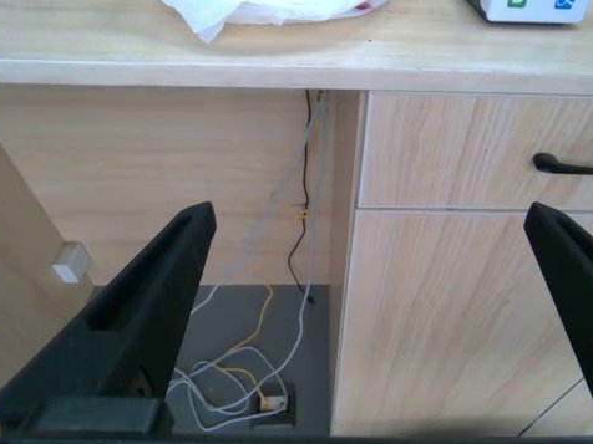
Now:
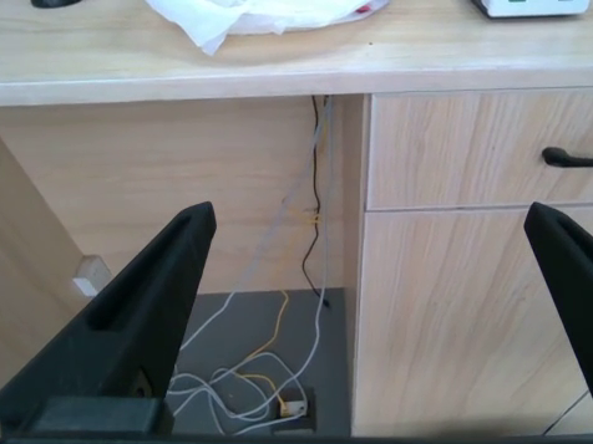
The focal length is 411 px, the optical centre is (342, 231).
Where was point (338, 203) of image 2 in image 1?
[327, 200]
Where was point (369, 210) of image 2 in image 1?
[360, 208]
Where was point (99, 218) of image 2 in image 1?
[82, 204]
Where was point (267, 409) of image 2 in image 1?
[247, 404]
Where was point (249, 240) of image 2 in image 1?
[236, 233]
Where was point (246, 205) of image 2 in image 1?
[234, 198]
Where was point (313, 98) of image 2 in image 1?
[307, 93]
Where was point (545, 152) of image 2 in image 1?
[535, 157]
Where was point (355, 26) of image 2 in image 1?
[354, 22]
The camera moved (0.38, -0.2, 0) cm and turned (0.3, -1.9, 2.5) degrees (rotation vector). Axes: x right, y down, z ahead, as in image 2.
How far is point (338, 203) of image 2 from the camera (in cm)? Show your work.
Match in image 1: (327, 200)
Lens distortion: small
Without the rotation = (327, 200) rotated by (-0.3, 1.9, -2.5) degrees = (339, 203)
Disparity in x = 339 − 338 = 1 px, too small to triangulate
Depth by eye ≈ 105.0 cm
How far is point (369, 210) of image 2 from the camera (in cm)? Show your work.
Match in image 1: (360, 208)
Lens distortion: small
Without the rotation = (360, 208) rotated by (-0.3, 1.9, -2.5) degrees = (373, 209)
Disparity in x = 373 − 369 = 4 px, too small to triangulate
Depth by eye ≈ 44.1 cm
